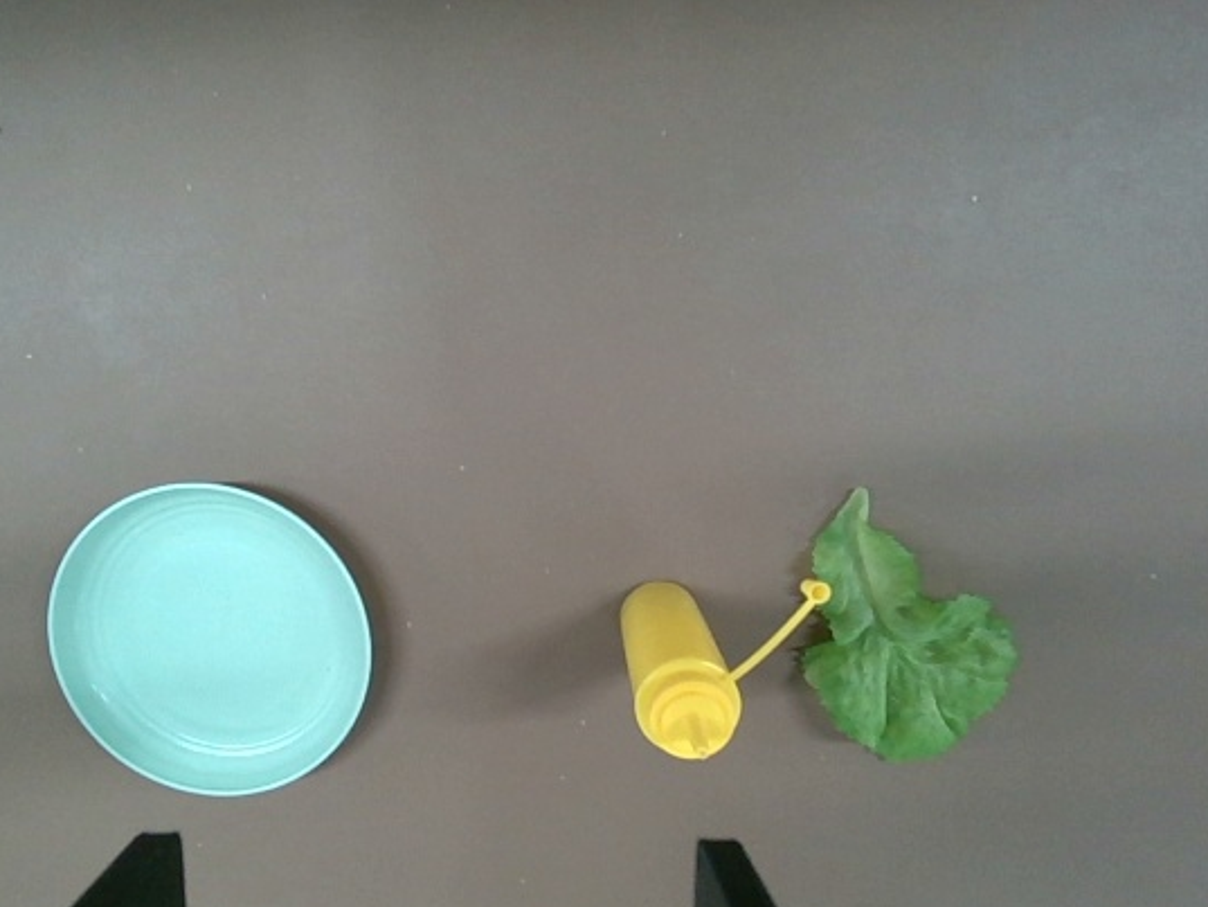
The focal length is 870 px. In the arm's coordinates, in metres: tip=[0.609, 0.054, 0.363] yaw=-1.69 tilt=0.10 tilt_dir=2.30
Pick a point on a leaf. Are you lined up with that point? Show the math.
Leaf: pixel (912, 667)
Where the gripper would land: (520, 526)
Offset right in the image ≈ 0.234 m
Offset up in the image ≈ -0.085 m
Image right, in the arm's axes = (cos(yaw), sin(yaw)) = (cos(-1.69), sin(-1.69)) = (-0.119, -0.993)
Image up, in the arm's axes = (-sin(yaw), cos(yaw)) = (0.993, -0.119)
Move = offset right × image right + offset up × image up = 0.234 × (-0.119, -0.993) + (-0.085) × (0.993, -0.119) = (-0.112, -0.222) m
New position = tip + move = (0.609, 0.054) + (-0.112, -0.222) = (0.497, -0.168) m
Length of the move = √((-0.112)² + (-0.222)²) = 0.249 m
Lined up (within 0.02 m)? 0.249 ≥ 0.02, so no
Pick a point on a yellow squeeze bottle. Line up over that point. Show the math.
Yellow squeeze bottle: pixel (682, 678)
Where the gripper would land: (520, 526)
Offset right in the image ≈ 0.077 m
Offset up in the image ≈ -0.044 m
Image right, in the arm's axes = (cos(yaw), sin(yaw)) = (cos(-1.69), sin(-1.69)) = (-0.119, -0.993)
Image up, in the arm's axes = (-sin(yaw), cos(yaw)) = (0.993, -0.119)
Move = offset right × image right + offset up × image up = 0.077 × (-0.119, -0.993) + (-0.044) × (0.993, -0.119) = (-0.053, -0.071) m
New position = tip + move = (0.609, 0.054) + (-0.053, -0.071) = (0.556, -0.017) m
Length of the move = √((-0.053)² + (-0.071)²) = 0.089 m
Already lined up (within 0.02 m)? 0.089 ≥ 0.02, so no
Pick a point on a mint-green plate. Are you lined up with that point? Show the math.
Mint-green plate: pixel (208, 617)
Where the gripper would land: (520, 526)
Offset right in the image ≈ -0.194 m
Offset up in the image ≈ -0.056 m
Image right, in the arm's axes = (cos(yaw), sin(yaw)) = (cos(-1.69), sin(-1.69)) = (-0.119, -0.993)
Image up, in the arm's axes = (-sin(yaw), cos(yaw)) = (0.993, -0.119)
Move = offset right × image right + offset up × image up = -0.194 × (-0.119, -0.993) + (-0.056) × (0.993, -0.119) = (-0.033, 0.199) m
New position = tip + move = (0.609, 0.054) + (-0.033, 0.199) = (0.576, 0.253) m
Length of the move = √((-0.033)² + 0.199²) = 0.202 m
Lined up (within 0.02 m)? 0.202 ≥ 0.02, so no
